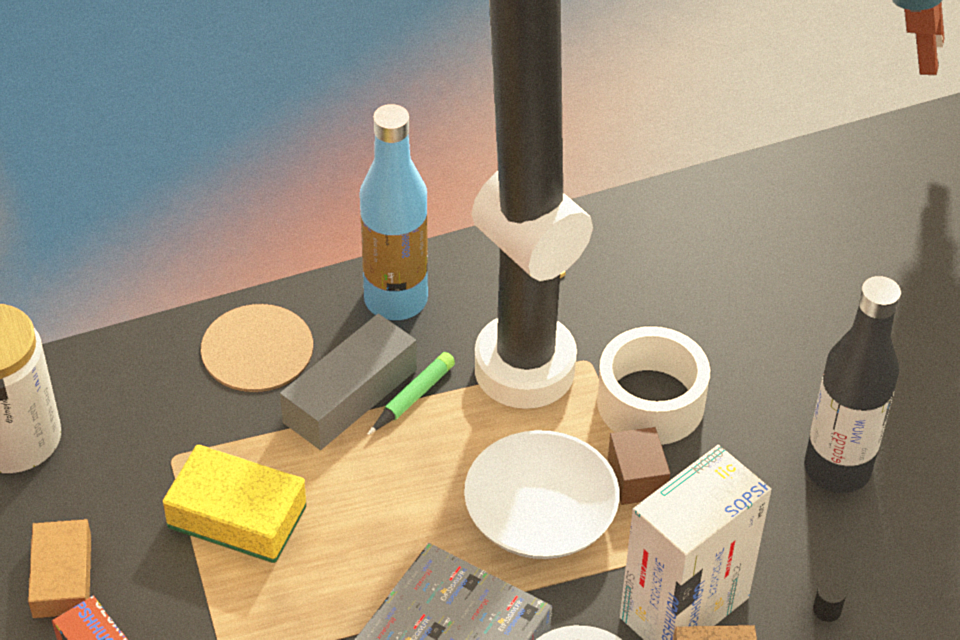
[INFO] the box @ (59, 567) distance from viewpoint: 1.65m
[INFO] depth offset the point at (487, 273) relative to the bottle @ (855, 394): 0.27m
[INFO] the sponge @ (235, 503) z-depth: 1.68m
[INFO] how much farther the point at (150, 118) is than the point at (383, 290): 1.45m
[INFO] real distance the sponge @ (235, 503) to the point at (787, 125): 1.84m
